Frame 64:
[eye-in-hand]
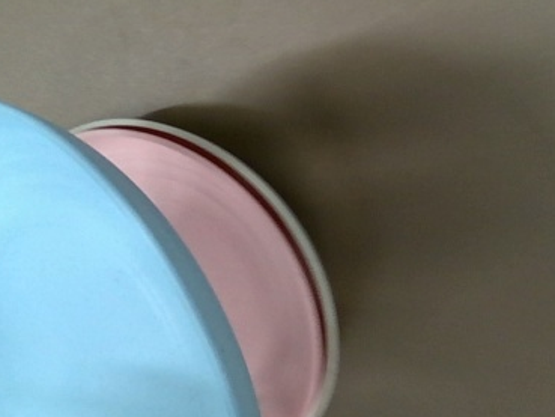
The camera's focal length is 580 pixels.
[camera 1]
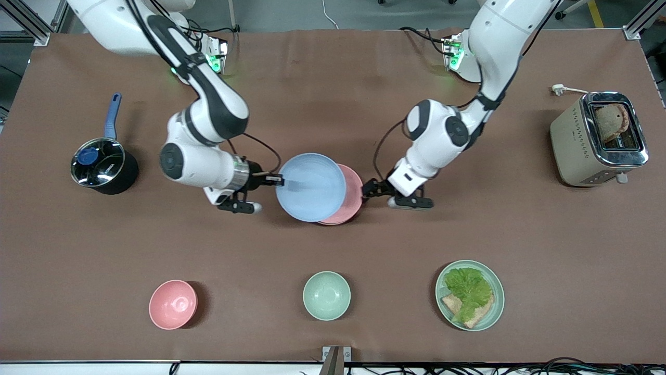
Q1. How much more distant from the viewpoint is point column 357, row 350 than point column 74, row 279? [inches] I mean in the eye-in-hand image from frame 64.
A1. 3.8 inches

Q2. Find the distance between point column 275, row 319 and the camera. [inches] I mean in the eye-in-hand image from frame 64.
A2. 10.6 inches

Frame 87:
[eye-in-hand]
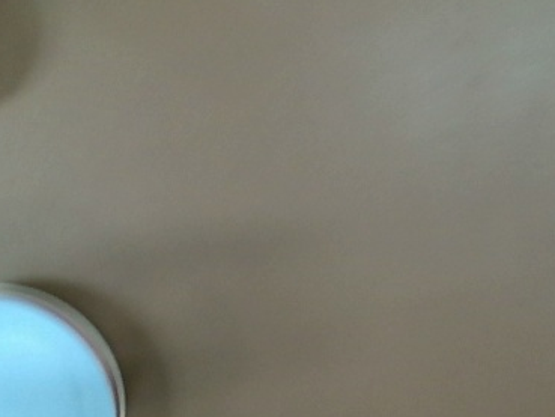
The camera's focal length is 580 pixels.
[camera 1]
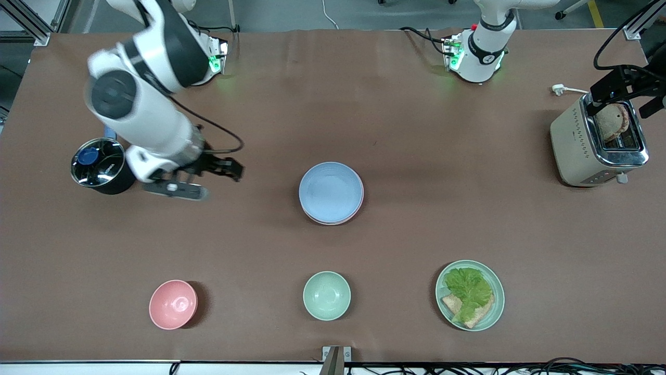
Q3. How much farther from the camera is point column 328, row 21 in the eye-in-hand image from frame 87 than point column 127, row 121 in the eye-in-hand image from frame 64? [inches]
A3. 7.2 inches

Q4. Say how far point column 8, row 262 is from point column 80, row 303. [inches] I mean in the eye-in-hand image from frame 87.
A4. 2.7 inches

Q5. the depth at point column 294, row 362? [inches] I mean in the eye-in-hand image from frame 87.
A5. 19.2 inches

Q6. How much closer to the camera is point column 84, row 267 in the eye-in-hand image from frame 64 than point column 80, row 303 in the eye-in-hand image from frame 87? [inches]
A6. 12.2 inches

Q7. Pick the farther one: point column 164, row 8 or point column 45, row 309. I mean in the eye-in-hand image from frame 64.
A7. point column 164, row 8

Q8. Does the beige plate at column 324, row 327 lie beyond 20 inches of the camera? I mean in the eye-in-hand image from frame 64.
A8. no

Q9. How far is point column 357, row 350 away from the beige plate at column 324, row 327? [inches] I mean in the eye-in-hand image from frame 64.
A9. 1.5 inches

